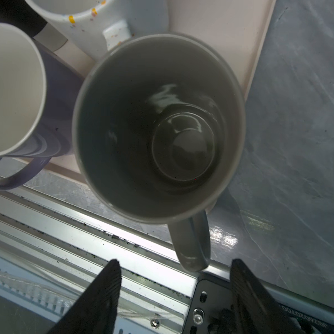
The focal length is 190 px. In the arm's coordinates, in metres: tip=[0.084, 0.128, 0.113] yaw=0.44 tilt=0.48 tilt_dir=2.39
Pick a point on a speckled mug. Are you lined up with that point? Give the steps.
Speckled mug: at (93, 26)
Going straight down, the gripper lands at: (174, 264)
Offset right in the image ≈ -0.052 m
Offset up in the image ≈ 0.128 m
Image right, in the arm's axes = (cos(yaw), sin(yaw)) = (cos(0.44), sin(0.44)) = (0.905, 0.426)
Image up, in the arm's axes = (-sin(yaw), cos(yaw)) = (-0.426, 0.905)
Move = offset right × image right + offset up × image up = -0.052 × (0.905, 0.426) + 0.128 × (-0.426, 0.905) = (-0.102, 0.094) m
Goal = tip + move = (0.084, 0.128) + (-0.102, 0.094) = (-0.018, 0.222) m
Length of the move = √((-0.102)² + 0.094²) = 0.139 m
Lined up (within 0.02 m)? 0.139 ≥ 0.02, so no
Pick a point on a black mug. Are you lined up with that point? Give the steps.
Black mug: at (0, 13)
Going straight down, the gripper lands at: (174, 264)
Offset right in the image ≈ -0.156 m
Offset up in the image ≈ 0.167 m
Image right, in the arm's axes = (cos(yaw), sin(yaw)) = (cos(0.44), sin(0.44)) = (0.905, 0.426)
Image up, in the arm's axes = (-sin(yaw), cos(yaw)) = (-0.426, 0.905)
Move = offset right × image right + offset up × image up = -0.156 × (0.905, 0.426) + 0.167 × (-0.426, 0.905) = (-0.212, 0.085) m
Goal = tip + move = (0.084, 0.128) + (-0.212, 0.085) = (-0.128, 0.213) m
Length of the move = √((-0.212)² + 0.085²) = 0.228 m
Lined up (within 0.02 m)? 0.228 ≥ 0.02, so no
